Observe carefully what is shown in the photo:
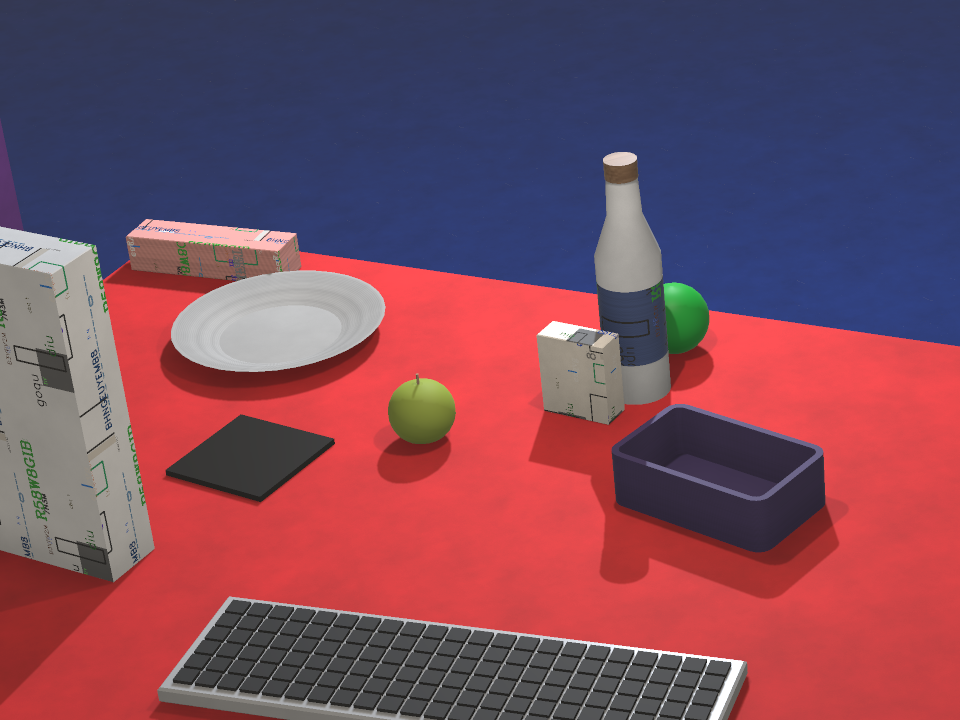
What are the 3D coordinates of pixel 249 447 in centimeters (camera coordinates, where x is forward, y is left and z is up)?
(221.7, 20.9, -7.9)

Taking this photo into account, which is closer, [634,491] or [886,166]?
[634,491]

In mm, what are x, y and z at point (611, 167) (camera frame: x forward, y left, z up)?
(2133, -115, 168)

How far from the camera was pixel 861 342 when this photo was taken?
228.6cm

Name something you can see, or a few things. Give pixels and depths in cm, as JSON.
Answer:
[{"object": "box", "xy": [581, 372], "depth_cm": 218.6}]

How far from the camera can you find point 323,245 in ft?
13.38

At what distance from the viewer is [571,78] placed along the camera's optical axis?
15.147ft

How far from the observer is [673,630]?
190.9 centimetres

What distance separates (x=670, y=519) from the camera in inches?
80.42

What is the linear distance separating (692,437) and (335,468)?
12.59 inches

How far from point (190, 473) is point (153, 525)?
7.8 cm

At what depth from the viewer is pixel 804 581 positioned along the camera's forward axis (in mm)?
1950

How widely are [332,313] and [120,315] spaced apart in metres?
0.23

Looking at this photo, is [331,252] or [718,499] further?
[331,252]

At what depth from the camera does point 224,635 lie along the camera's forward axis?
193.5 cm

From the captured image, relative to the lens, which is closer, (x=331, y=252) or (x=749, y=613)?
(x=749, y=613)

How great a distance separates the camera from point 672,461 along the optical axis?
2.13 meters

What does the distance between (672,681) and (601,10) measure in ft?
10.61
